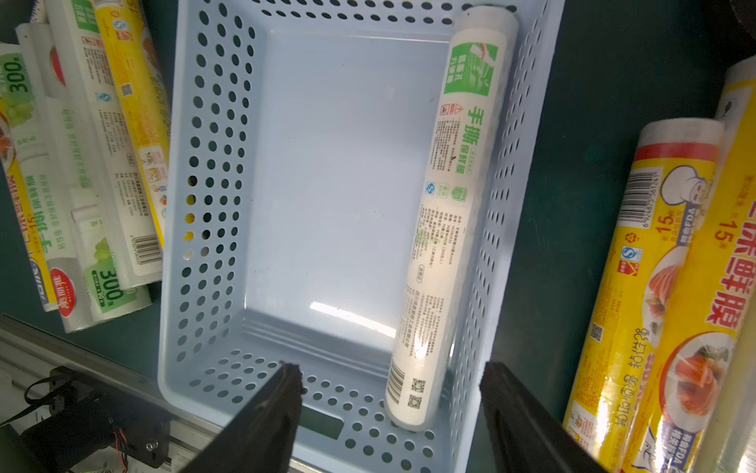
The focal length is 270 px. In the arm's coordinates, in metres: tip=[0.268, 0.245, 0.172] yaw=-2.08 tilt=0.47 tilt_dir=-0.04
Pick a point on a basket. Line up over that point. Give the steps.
Basket: at (308, 82)
Going straight down, the gripper lands at: (422, 296)
Error right in the picture: about -0.116 m
Error up in the picture: about 0.179 m
Picture right, in the arm's axes = (cos(yaw), sin(yaw)) = (cos(-2.08), sin(-2.08)) = (-0.487, -0.873)
Picture up, in the arm's axes = (-sin(yaw), cos(yaw)) = (0.873, -0.487)
Move = error right * picture right + error up * picture up = -0.116 * (-0.487, -0.873) + 0.179 * (0.873, -0.487) = (0.213, 0.014) m
New position = tip + move = (0.268, 0.245) + (0.213, 0.014) = (0.481, 0.259) m
Distance to move = sqrt(0.213^2 + 0.014^2) = 0.213 m
Lined up before moving (within 0.02 m)? 0.213 >= 0.02, so no
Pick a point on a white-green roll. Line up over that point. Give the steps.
White-green roll: at (481, 46)
Going straight down, the gripper lands at: (422, 296)
Error right in the picture: about 0.039 m
Error up in the picture: about 0.168 m
Picture right, in the arm's axes = (cos(yaw), sin(yaw)) = (cos(-2.08), sin(-2.08)) = (-0.487, -0.873)
Picture up, in the arm's axes = (-sin(yaw), cos(yaw)) = (0.873, -0.487)
Move = error right * picture right + error up * picture up = 0.039 * (-0.487, -0.873) + 0.168 * (0.873, -0.487) = (0.128, -0.116) m
New position = tip + move = (0.268, 0.245) + (0.128, -0.116) = (0.396, 0.129) m
Distance to move = sqrt(0.128^2 + (-0.116)^2) = 0.173 m
Lined up before moving (within 0.02 m)? 0.173 >= 0.02, so no
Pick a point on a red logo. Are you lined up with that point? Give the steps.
Red logo: at (67, 289)
Going straight down, the gripper lands at: (422, 296)
Error right in the picture: about -0.393 m
Error up in the picture: about -0.021 m (as if seen from straight overhead; perspective puts the point's pixel above the landing spot)
Picture right, in the arm's axes = (cos(yaw), sin(yaw)) = (cos(-2.08), sin(-2.08)) = (-0.487, -0.873)
Picture up, in the arm's axes = (-sin(yaw), cos(yaw)) = (0.873, -0.487)
Move = error right * picture right + error up * picture up = -0.393 * (-0.487, -0.873) + (-0.021) * (0.873, -0.487) = (0.173, 0.353) m
New position = tip + move = (0.268, 0.245) + (0.173, 0.353) = (0.441, 0.598) m
Distance to move = sqrt(0.173^2 + 0.353^2) = 0.393 m
Lined up (within 0.02 m)? 0.393 >= 0.02, so no
